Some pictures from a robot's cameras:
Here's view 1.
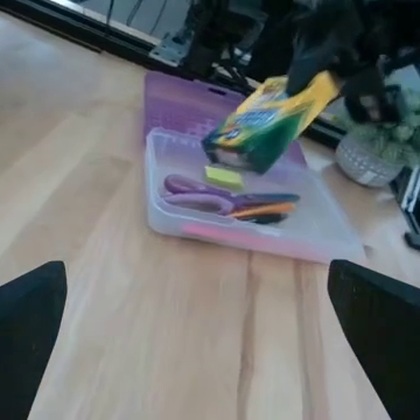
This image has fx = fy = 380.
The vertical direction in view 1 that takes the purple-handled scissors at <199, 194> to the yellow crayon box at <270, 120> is up.
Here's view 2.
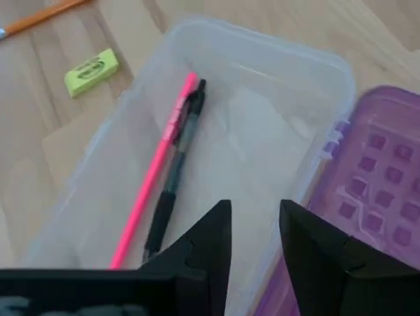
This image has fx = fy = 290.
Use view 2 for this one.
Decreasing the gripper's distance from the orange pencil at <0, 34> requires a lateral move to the left.
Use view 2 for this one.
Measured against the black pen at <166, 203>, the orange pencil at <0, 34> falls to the left in the image.
